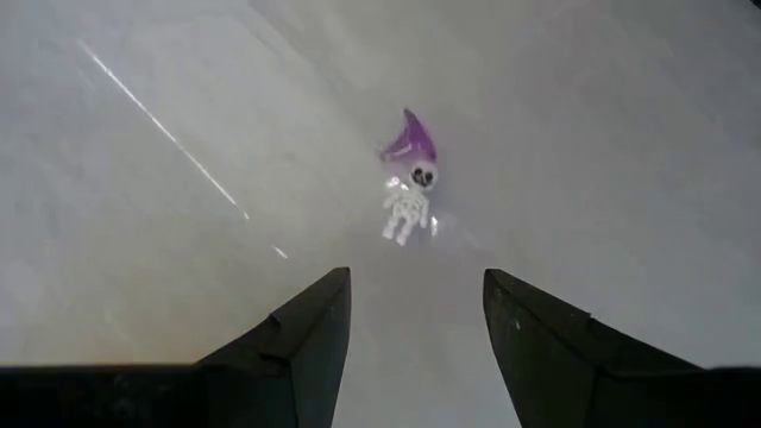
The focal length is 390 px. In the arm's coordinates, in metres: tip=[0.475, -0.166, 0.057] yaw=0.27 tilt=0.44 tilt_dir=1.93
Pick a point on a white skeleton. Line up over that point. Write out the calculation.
White skeleton: pixel (406, 209)
Where the gripper would land: (414, 274)
Offset right in the image ≈ -0.003 m
Offset up in the image ≈ 0.027 m
Image right, in the arm's axes = (cos(yaw), sin(yaw)) = (cos(0.27), sin(0.27)) = (0.964, 0.267)
Image up, in the arm's axes = (-sin(yaw), cos(yaw)) = (-0.267, 0.964)
Move = offset right · image right + offset up · image up = -0.003 · (0.964, 0.267) + 0.027 · (-0.267, 0.964) = (-0.010, 0.025) m
Goal = tip + move = (0.475, -0.166) + (-0.010, 0.025) = (0.465, -0.141) m
Distance to move = √((-0.010)² + 0.025²) = 0.027 m
Lined up already (within 0.02 m)? 0.027 ≥ 0.02, so no
